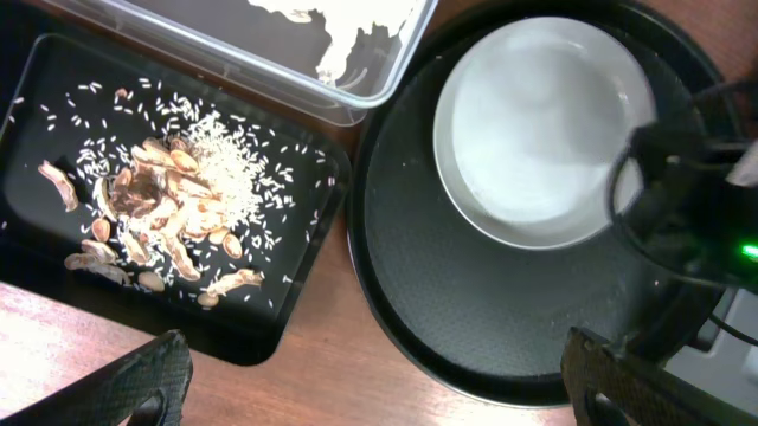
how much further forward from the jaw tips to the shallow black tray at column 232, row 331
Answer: 175mm
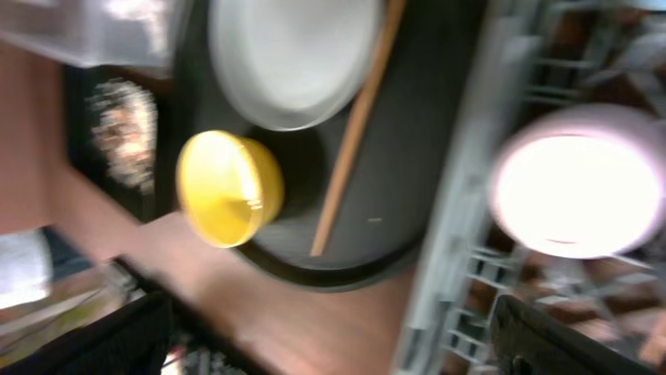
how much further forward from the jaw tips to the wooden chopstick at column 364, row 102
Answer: 217mm
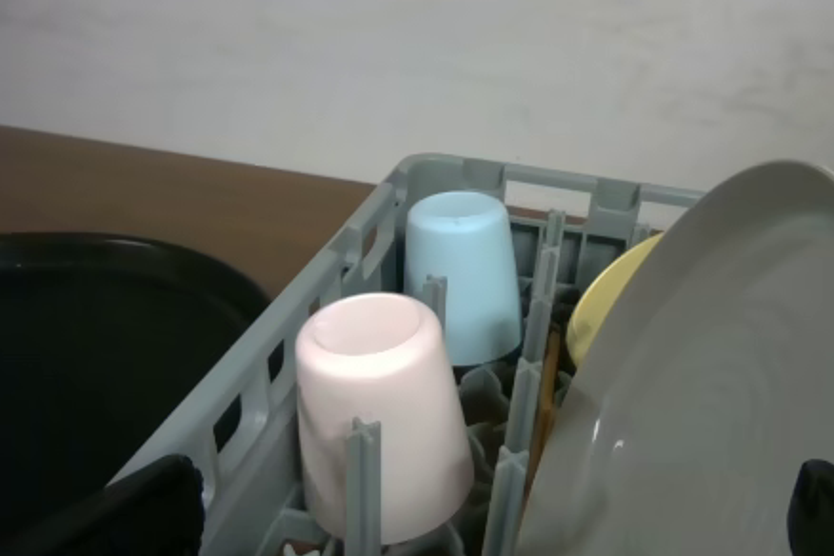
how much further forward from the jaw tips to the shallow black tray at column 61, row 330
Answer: 259mm
